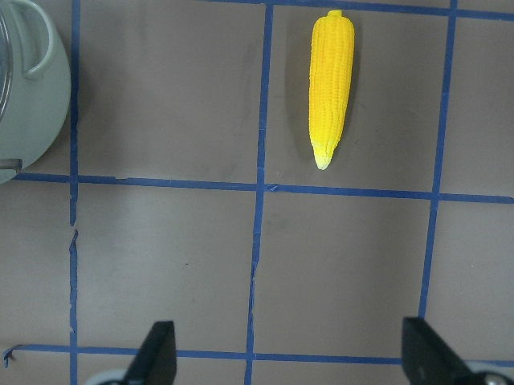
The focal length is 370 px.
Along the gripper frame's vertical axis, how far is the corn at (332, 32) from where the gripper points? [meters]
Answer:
up: 0.217m
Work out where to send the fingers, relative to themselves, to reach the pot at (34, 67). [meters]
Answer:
left: 0.227m, up: 0.157m, forward: 0.208m
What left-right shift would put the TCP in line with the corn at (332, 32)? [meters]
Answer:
right: 0.072m
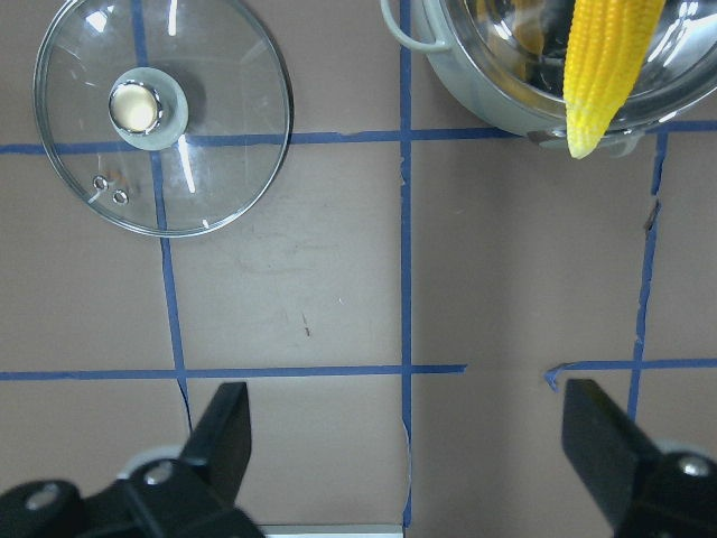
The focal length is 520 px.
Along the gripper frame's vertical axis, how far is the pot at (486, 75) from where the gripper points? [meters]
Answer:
up: 0.124m
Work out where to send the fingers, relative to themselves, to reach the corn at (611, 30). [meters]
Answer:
right: 0.103m, up: 0.130m, forward: 0.123m
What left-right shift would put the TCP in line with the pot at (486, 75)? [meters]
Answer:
right: 0.063m
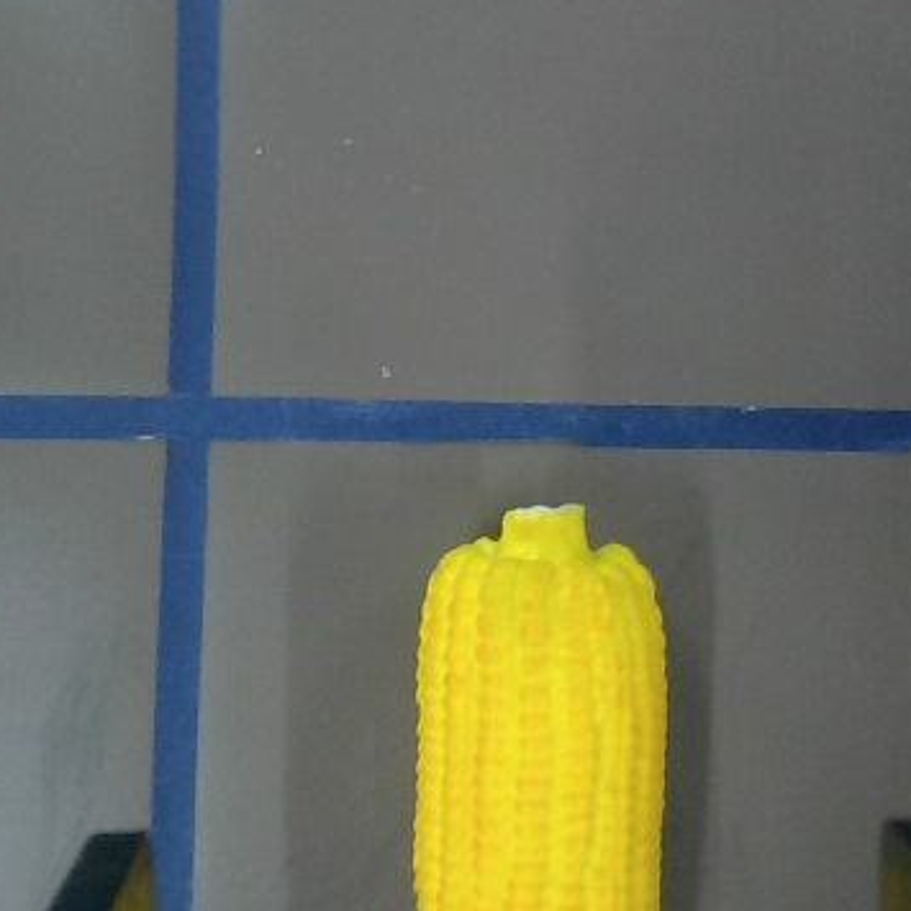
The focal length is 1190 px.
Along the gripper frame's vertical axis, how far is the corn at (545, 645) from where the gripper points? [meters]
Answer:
up: 0.008m
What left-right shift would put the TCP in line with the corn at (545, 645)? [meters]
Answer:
right: 0.011m
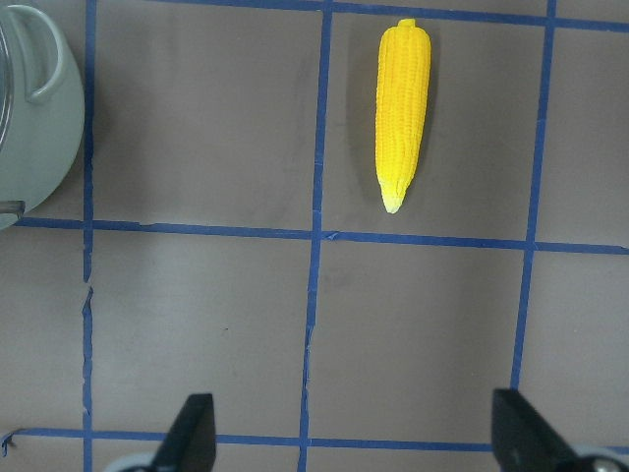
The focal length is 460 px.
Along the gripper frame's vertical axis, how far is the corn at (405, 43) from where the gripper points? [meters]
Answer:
up: 0.213m
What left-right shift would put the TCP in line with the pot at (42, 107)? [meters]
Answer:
left: 0.236m
